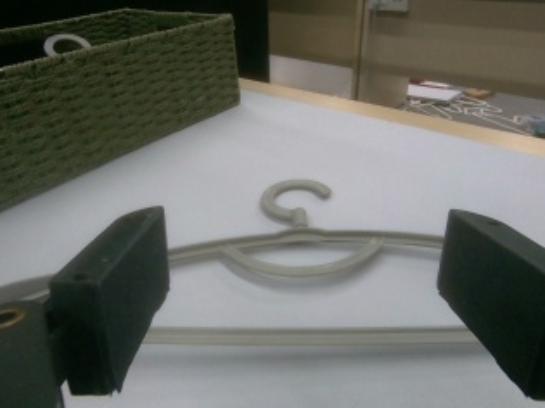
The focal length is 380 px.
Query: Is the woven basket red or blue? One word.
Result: Green
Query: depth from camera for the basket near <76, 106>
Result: About 37.4 centimetres.
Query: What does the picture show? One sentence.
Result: A gripper's two dark fingers are open over a pale plastic clothes hanger on a white table, with a green woven basket behind.
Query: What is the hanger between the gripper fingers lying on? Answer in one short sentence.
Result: It is lying on a white tabletop.
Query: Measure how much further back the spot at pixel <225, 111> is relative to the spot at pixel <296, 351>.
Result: About 31.1 centimetres.
